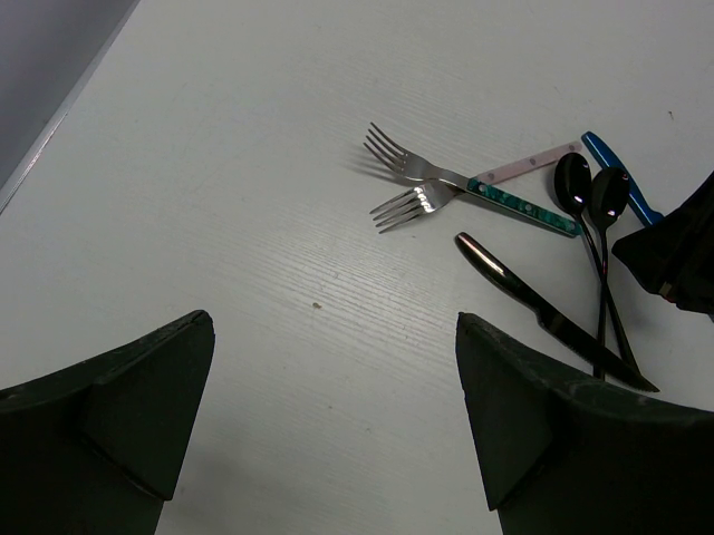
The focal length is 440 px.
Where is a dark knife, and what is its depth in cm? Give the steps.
Pixel: (489, 266)
Edges: (455, 240), (640, 389)
Size in the image = √((640 - 455)² + (389 - 240)²) = 238 px
Physical size ≈ 20.4 cm
Distance = focal length × physical size / size in the image = 440 × 20.4 / 238 = 37.7 cm
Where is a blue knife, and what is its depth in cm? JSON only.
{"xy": [604, 155], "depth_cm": 41.1}
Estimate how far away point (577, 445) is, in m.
0.07
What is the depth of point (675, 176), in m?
0.42
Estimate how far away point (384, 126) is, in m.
0.39
